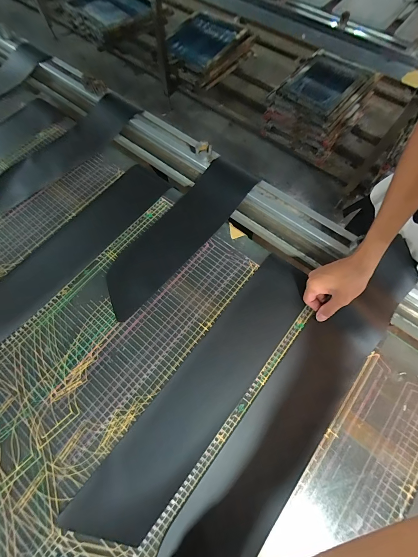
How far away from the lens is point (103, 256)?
1.760 ft

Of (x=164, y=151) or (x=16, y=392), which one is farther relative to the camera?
(x=164, y=151)

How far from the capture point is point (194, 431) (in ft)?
1.365

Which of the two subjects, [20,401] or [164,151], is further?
[164,151]

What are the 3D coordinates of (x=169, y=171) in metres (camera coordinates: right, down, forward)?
(-0.096, -0.258, 0.627)

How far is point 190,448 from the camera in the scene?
40.7 centimetres

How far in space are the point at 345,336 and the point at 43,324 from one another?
1.825 feet

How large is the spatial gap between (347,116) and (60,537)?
189.8 cm

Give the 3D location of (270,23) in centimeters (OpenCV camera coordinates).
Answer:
(24.6, -102.8, 104.7)

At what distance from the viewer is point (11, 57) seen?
0.781 m

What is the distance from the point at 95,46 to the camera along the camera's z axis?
1.827 m

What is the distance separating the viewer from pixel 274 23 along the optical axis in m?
1.054

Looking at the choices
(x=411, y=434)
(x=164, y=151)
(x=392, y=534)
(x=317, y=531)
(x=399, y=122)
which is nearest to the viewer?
(x=392, y=534)

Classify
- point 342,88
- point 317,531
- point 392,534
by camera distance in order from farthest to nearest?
point 342,88 > point 317,531 > point 392,534

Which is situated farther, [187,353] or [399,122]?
[399,122]

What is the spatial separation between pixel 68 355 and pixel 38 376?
0.057 metres

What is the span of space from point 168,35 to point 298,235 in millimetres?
2444

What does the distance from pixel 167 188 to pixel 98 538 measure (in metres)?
0.637

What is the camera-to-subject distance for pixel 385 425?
42.0cm

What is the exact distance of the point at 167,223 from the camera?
576mm

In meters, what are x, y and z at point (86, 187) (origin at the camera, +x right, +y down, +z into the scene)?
(-0.285, -0.211, 0.603)

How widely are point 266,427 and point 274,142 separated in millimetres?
1534

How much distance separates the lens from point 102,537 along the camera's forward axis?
36.9 cm
